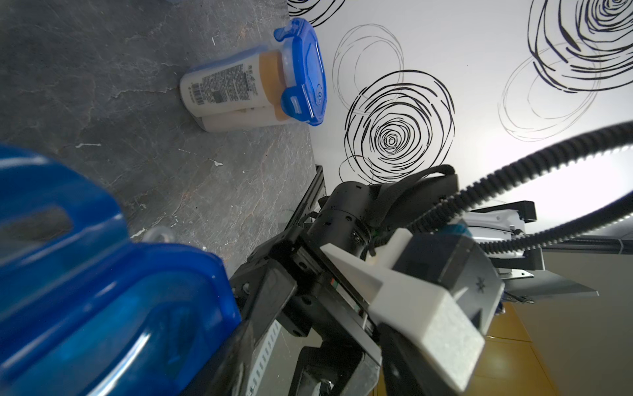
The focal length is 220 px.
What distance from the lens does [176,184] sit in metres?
0.234

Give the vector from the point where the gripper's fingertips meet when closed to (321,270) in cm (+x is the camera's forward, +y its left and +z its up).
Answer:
(4.6, -0.5, 0.9)

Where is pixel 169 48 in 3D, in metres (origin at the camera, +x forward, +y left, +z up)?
(0.231, 0.151, 0.149)

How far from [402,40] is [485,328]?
65.4cm

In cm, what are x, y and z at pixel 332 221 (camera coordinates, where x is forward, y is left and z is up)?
(18.5, -1.5, -1.7)

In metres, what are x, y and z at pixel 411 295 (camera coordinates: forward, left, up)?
(0.079, -0.035, -0.032)

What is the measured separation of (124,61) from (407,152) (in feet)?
2.177

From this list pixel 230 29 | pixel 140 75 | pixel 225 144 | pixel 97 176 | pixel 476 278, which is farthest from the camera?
pixel 230 29

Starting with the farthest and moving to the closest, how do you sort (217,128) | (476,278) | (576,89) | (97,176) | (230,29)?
(576,89) → (230,29) → (217,128) → (97,176) → (476,278)

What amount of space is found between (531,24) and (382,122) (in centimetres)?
35.9

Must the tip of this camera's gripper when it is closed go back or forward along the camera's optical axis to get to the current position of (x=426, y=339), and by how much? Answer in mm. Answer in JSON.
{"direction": "back", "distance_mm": 27}

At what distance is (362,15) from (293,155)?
0.374 meters

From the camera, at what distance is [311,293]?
13.1 cm

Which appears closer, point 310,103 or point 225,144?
point 310,103

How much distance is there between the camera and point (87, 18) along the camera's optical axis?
167 millimetres

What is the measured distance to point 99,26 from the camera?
173 millimetres

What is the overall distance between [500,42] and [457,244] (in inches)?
26.90

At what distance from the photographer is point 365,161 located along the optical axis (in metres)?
0.720

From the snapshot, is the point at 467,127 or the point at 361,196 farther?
the point at 467,127

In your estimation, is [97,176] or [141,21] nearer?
[97,176]

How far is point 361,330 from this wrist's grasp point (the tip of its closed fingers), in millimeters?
61

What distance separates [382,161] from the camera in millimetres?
706

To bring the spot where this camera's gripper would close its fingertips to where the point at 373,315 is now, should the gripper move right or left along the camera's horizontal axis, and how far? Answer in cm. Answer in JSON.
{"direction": "right", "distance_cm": 2.3}

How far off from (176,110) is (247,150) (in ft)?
0.422

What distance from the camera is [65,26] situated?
155 mm

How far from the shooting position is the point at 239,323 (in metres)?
0.091

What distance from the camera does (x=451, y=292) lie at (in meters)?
0.073
